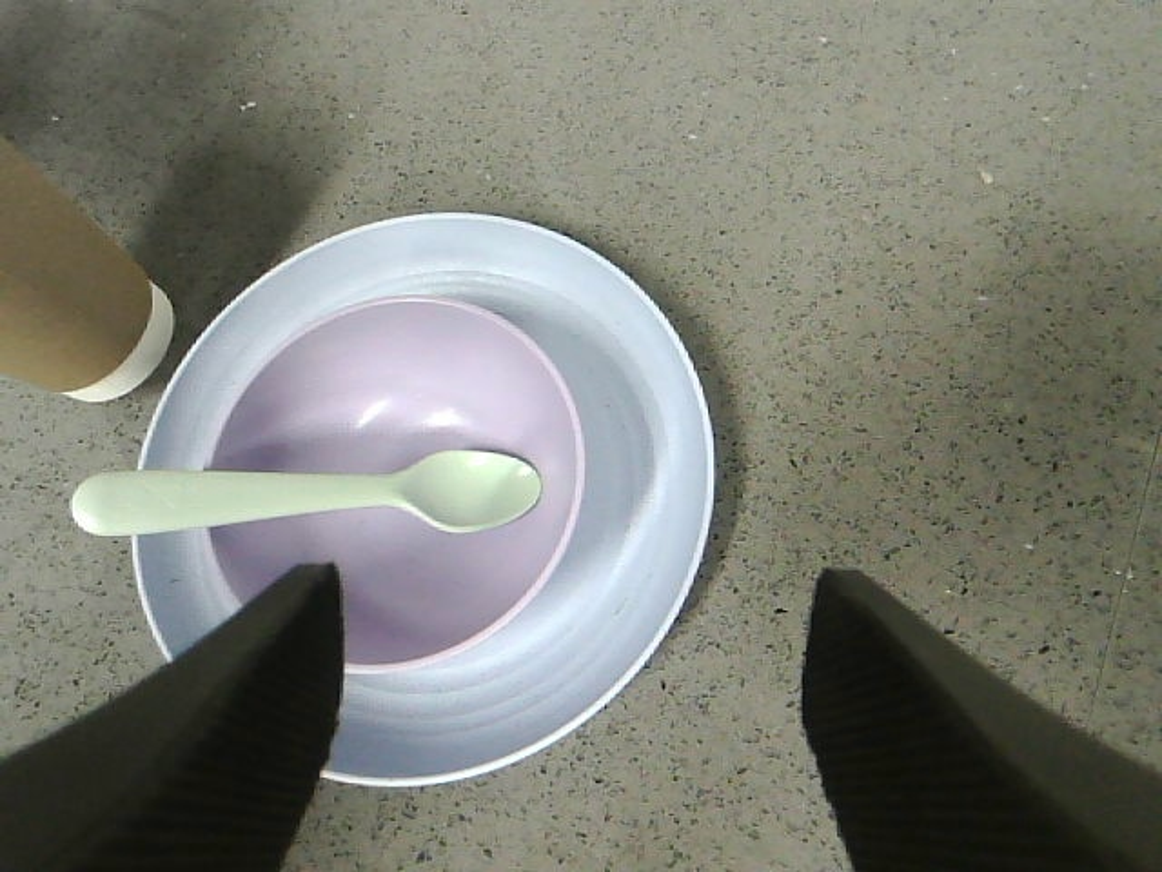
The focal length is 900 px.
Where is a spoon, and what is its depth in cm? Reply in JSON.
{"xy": [465, 491], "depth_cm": 34.0}
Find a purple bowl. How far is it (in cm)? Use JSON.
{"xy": [396, 380], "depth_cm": 35.6}
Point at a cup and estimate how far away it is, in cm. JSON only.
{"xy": [86, 326], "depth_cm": 33.6}
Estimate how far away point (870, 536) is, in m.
0.332
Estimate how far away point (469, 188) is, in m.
0.417
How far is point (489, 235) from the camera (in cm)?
37.6
